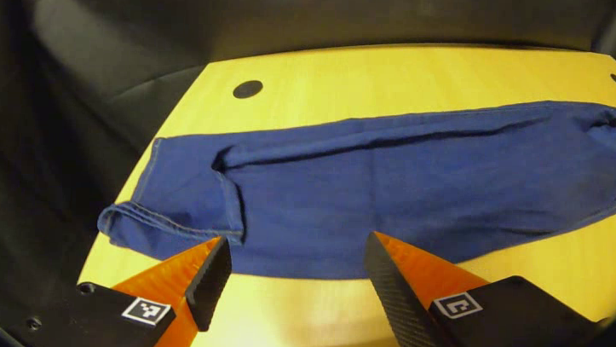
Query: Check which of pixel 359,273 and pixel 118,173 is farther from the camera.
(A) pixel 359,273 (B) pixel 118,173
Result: B
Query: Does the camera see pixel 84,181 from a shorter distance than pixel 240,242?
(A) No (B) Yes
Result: A
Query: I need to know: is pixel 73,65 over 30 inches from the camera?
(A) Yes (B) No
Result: B
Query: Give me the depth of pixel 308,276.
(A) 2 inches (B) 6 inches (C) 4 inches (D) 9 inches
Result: D
